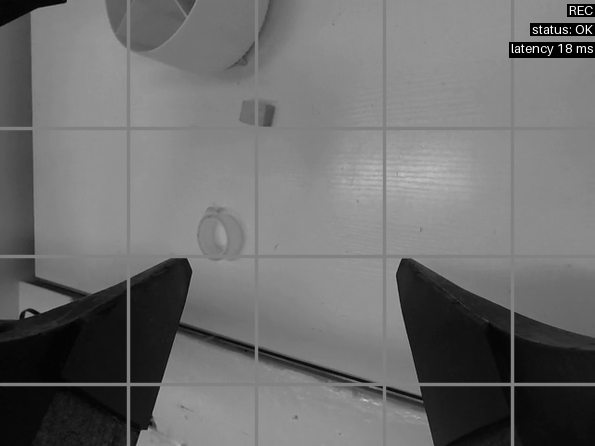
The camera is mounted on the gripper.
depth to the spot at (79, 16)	21.8 inches.
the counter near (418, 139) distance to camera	11.4 inches.
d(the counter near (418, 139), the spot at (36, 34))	27.8 inches.
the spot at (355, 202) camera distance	12.7 inches.
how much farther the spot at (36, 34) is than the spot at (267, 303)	9.9 inches.
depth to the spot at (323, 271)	13.5 inches.
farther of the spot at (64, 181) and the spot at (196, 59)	The spot at (64, 181).
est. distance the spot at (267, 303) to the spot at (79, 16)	21.0 inches.
